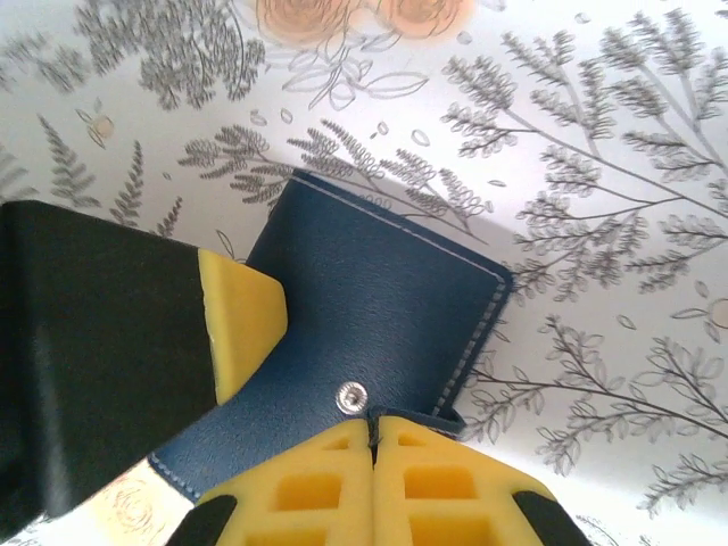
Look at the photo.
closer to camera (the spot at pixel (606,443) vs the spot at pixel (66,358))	spot at pixel (66,358)
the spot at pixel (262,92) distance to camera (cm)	15.8
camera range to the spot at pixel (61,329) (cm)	7.9
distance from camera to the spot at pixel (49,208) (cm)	7.8
